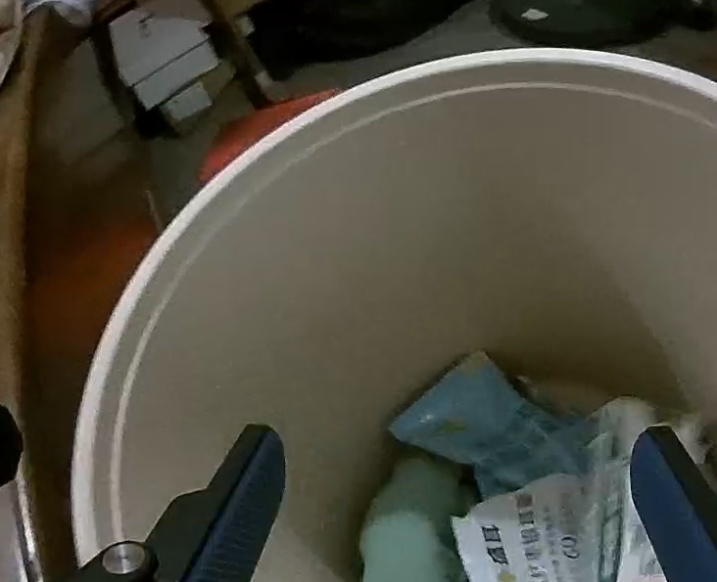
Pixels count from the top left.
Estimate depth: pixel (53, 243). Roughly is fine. 36 cm.
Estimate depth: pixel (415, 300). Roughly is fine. 30 cm.
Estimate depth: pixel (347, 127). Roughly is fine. 23 cm.
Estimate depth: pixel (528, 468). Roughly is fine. 31 cm.
